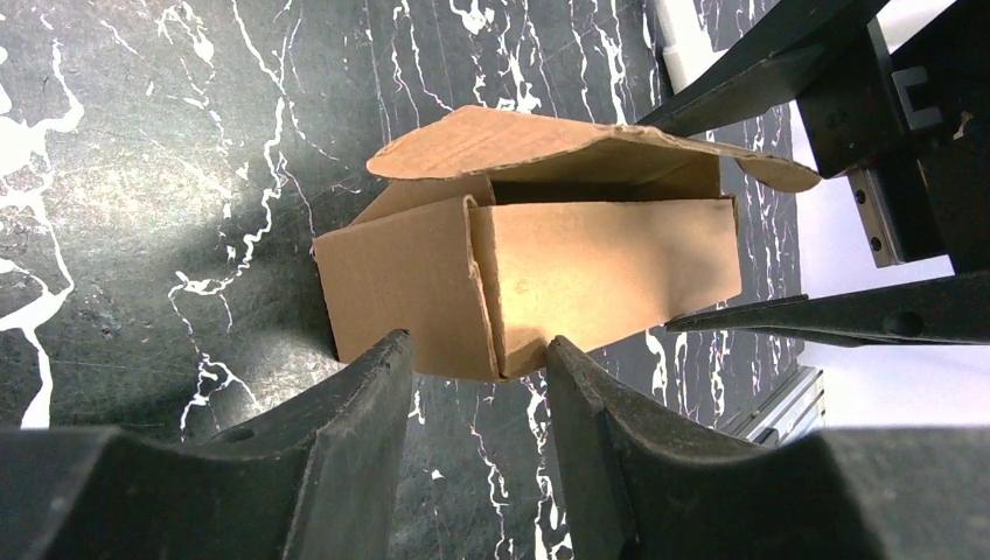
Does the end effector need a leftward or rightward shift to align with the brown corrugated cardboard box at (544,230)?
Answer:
right
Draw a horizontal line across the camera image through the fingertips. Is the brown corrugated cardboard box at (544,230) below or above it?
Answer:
above
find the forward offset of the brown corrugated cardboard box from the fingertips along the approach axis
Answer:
about 24 mm
